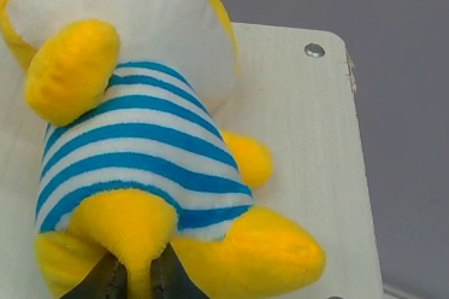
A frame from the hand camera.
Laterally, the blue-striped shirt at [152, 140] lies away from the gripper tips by 0.3 centimeters to the right.
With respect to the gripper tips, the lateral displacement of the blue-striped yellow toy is 1.0 centimeters to the left.
